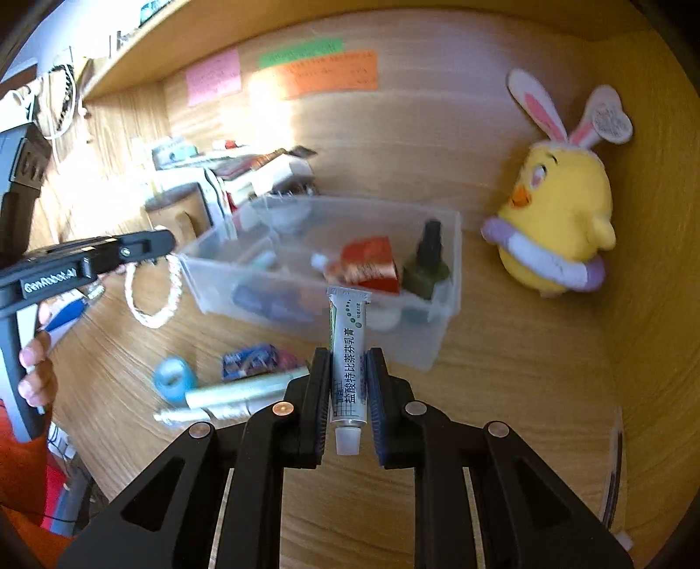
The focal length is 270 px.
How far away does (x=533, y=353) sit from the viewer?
0.204m

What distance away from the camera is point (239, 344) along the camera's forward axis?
0.244 m

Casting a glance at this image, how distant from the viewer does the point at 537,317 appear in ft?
0.779

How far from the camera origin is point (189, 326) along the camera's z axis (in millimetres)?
266

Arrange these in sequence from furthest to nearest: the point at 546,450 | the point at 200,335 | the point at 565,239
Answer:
the point at 200,335
the point at 565,239
the point at 546,450

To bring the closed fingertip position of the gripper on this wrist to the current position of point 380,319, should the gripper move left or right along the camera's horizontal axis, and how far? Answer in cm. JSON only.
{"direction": "right", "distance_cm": 2.4}

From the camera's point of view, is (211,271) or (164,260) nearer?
(211,271)

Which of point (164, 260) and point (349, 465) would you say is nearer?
point (349, 465)

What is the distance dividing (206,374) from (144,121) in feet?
1.769

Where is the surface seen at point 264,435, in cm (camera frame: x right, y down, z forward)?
(-2.2, 3.9, 6.3)

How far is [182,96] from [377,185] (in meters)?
0.457

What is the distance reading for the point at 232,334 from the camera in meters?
0.255

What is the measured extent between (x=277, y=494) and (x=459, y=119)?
40.6 centimetres

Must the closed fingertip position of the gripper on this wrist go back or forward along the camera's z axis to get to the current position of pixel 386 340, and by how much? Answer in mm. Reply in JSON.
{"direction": "forward", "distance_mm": 72}

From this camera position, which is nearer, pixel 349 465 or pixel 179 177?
pixel 349 465

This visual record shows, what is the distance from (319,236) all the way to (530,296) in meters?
0.276

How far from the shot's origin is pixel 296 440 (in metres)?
0.068

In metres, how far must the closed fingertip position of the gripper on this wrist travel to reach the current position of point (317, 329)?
0.100

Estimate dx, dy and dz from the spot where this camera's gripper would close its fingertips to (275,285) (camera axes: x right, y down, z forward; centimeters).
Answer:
(-5.5, -4.1, 7.5)

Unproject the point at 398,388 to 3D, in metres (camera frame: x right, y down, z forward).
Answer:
(0.019, 0.034, 0.089)

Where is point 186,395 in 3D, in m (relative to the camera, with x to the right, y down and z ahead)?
(-0.130, 0.085, 0.183)

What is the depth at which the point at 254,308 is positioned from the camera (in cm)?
24.3

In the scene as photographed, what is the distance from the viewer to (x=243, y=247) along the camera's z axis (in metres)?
0.325

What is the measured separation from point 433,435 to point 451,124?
0.375 meters

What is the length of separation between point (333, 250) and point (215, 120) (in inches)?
14.27

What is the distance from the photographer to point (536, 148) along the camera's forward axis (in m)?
0.215

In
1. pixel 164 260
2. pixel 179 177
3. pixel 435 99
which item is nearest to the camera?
pixel 435 99
